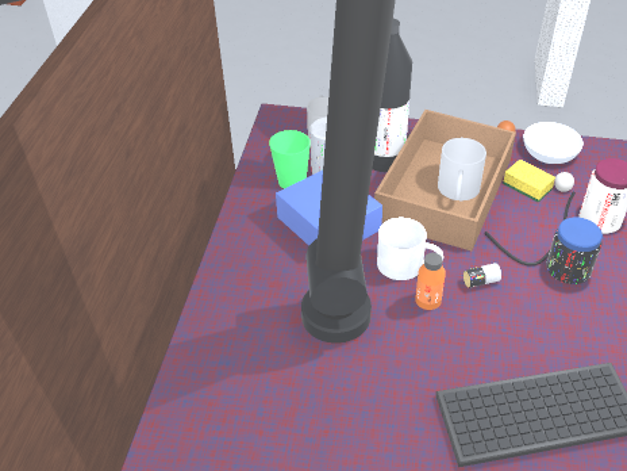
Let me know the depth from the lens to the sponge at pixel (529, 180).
about 1.48 m
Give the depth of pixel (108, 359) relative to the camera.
about 1.23 m
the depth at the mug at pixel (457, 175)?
about 1.45 m
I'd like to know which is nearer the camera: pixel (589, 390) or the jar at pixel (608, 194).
pixel (589, 390)
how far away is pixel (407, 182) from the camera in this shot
about 1.53 m
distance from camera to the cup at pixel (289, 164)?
about 1.47 m
